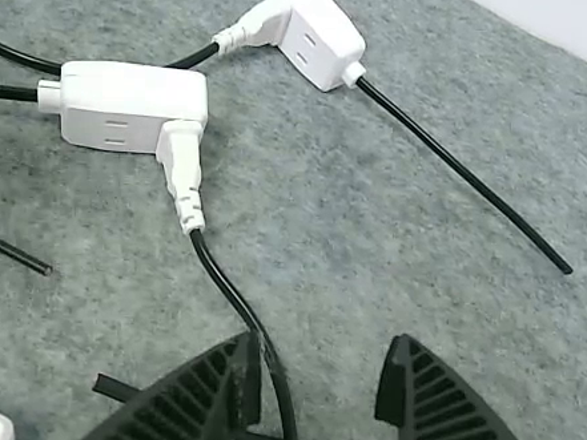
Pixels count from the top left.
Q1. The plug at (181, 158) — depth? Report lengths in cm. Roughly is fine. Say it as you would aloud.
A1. twenty-one centimetres

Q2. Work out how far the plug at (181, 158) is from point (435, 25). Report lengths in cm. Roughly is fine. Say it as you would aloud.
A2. twenty-one centimetres

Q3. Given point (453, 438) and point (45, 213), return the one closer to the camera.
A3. point (453, 438)

